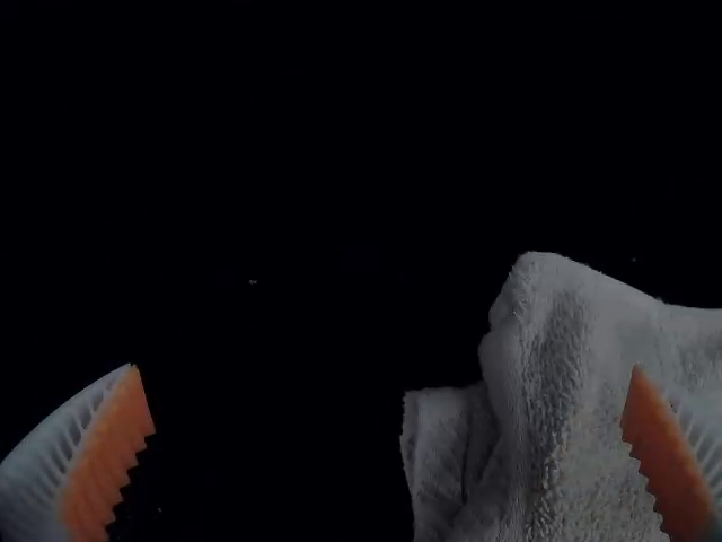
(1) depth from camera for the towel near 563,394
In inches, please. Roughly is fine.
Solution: About 6 inches.
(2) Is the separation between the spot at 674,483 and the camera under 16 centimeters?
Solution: Yes.
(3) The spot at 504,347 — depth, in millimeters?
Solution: About 162 millimeters.
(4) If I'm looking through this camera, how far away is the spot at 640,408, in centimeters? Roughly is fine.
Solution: About 11 centimeters.
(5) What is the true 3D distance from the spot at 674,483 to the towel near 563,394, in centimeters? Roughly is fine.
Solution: About 7 centimeters.
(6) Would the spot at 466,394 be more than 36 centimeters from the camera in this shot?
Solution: No.
